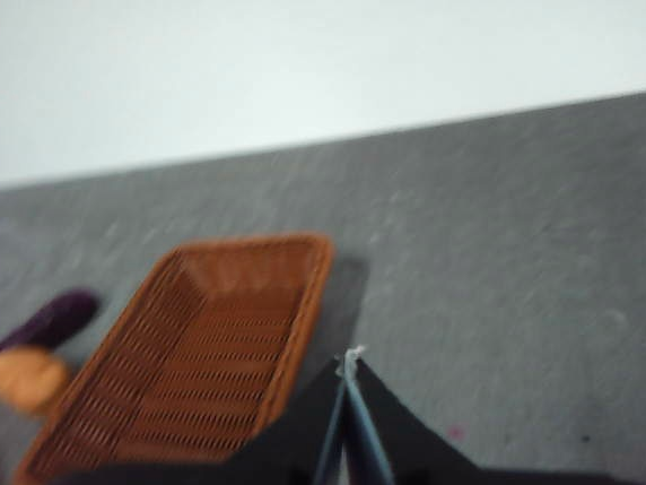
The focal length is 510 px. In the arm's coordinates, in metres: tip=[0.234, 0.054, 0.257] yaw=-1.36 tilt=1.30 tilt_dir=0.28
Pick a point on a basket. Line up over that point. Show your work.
Basket: at (197, 355)
Spot straight below the gripper: below the image
Offset right in the image ~ -0.202 m
Offset up in the image ~ 0.251 m
Image right, in the arm's axes = (cos(yaw), sin(yaw)) = (cos(-1.36), sin(-1.36)) = (0.209, -0.978)
Image up, in the arm's axes = (-sin(yaw), cos(yaw)) = (0.978, 0.209)
Move = offset right * image right + offset up * image up = -0.202 * (0.209, -0.978) + 0.251 * (0.978, 0.209) = (0.203, 0.250) m
Target = tip + move = (0.234, 0.054) + (0.203, 0.250) = (0.437, 0.304) m
Distance to move = sqrt(0.203**2 + 0.250**2) = 0.322 m
Already lined up (within 0.02 m)? 0.322 >= 0.02, so no
